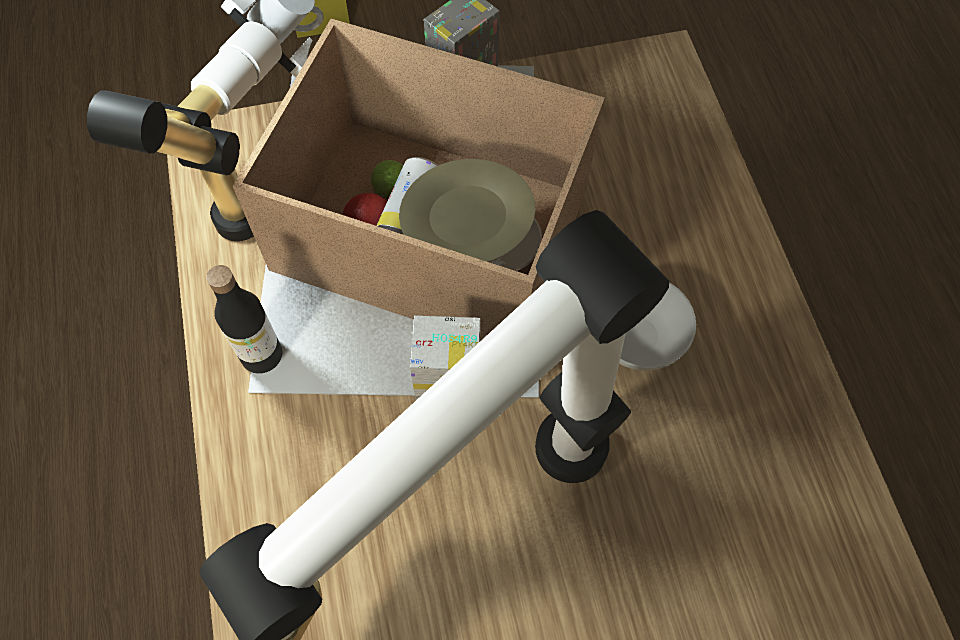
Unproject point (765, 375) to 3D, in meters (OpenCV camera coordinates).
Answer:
(0.403, 0.078, 1.253)

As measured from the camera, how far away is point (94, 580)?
1.872 meters

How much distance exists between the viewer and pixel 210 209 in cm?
133.0

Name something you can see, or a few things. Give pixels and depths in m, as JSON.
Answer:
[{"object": "bottle", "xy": [244, 322], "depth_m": 1.115}]

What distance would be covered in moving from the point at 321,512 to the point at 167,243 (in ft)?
5.483

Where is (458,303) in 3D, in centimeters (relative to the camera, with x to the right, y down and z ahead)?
(-2.9, -2.2, 118.3)

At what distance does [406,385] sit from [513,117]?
413 millimetres

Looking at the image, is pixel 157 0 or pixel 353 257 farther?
pixel 157 0

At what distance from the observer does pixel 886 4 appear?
2.597 m

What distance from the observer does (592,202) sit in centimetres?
137.7

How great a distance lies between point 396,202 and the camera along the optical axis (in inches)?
48.85

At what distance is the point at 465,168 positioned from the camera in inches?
49.39

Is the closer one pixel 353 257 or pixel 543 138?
pixel 353 257

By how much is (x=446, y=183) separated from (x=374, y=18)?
4.923 ft

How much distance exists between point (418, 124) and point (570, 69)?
30.0cm

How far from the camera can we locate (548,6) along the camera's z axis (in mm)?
2585

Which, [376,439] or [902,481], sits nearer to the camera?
[376,439]

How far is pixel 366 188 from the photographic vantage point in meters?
1.378
